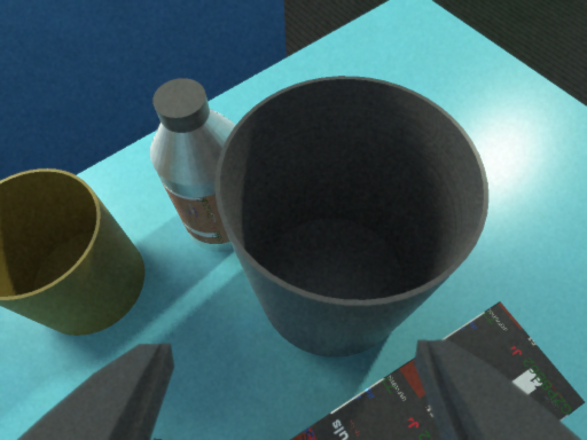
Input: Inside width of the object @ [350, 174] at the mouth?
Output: 12.8 cm
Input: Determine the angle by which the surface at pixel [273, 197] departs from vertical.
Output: 3°
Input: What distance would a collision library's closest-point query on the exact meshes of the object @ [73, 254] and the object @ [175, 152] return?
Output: 4.1 cm
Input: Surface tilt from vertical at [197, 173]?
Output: 31°
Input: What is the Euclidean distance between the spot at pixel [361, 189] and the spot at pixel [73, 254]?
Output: 24.0 cm
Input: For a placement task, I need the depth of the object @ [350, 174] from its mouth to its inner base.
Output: 15.1 cm
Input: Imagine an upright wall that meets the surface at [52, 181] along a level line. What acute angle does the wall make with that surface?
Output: 1°
